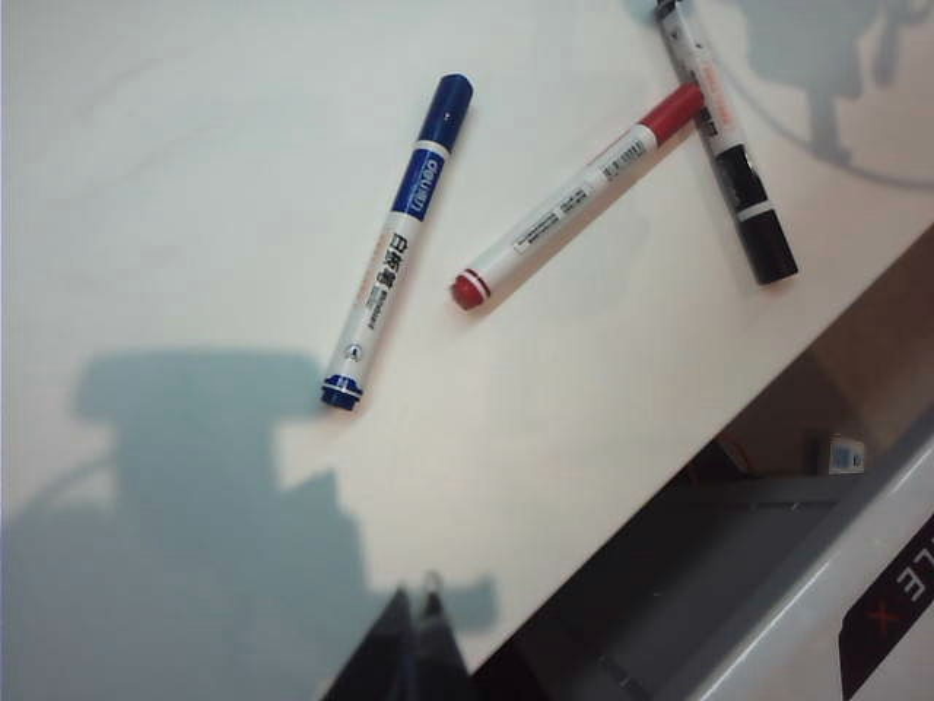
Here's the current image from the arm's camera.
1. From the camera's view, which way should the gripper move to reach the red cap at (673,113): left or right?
right
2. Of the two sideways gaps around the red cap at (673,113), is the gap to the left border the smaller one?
no
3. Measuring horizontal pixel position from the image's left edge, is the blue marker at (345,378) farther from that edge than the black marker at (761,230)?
no
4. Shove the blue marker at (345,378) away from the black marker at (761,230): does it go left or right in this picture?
left
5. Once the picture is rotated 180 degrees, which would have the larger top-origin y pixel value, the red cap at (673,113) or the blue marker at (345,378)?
the red cap
